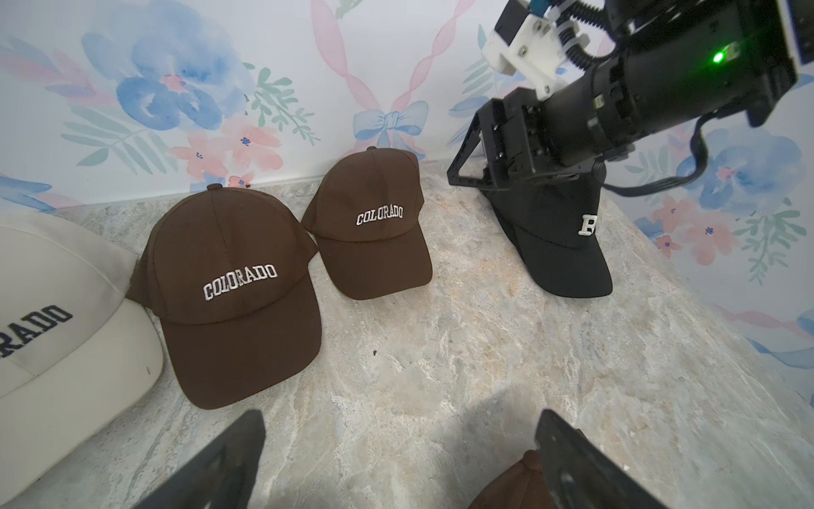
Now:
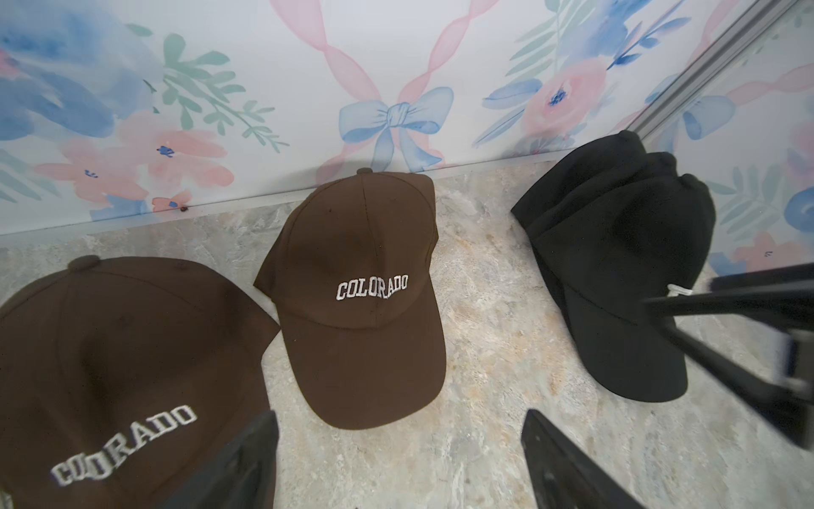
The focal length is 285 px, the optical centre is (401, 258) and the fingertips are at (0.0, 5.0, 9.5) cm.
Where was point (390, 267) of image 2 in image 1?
[391, 199]
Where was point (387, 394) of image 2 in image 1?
[392, 277]
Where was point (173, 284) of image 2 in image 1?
[263, 197]
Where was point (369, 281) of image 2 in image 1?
[377, 210]
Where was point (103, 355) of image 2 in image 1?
[235, 222]
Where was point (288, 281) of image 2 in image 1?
[325, 214]
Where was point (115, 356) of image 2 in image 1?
[240, 225]
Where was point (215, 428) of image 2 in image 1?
[286, 287]
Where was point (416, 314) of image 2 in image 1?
[409, 238]
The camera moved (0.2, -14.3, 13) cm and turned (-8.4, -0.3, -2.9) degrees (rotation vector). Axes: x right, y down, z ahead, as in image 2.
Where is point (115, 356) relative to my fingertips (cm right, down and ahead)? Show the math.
In image 1: (240, 225)
Lens distortion: small
Without the rotation = (240, 225) rotated by (8.4, 0.3, 2.9) degrees = (240, 173)
Shift in y = 173 - 356 = -183 px
Pixels from centre = 173 - 258 = -85 px
Depth = (focal length × move down - pixels from centre × move ahead) / shift = (285 × (-14.3) - (-85) × 13) / (-183) = (-4075.5 - (-1105)) / (-183) = -2970.5 / (-183) = 16.2 cm
Right of the camera ≈ -16.3 cm
Down from the camera ≈ 5.2 cm
Offset = (right, down, depth) - fingertips = (-16.3, 5.2, 16.2) - (0.0, 5.0, 9.5) = (-16.3, 0.2, 6.7) cm
Between the fingers? no
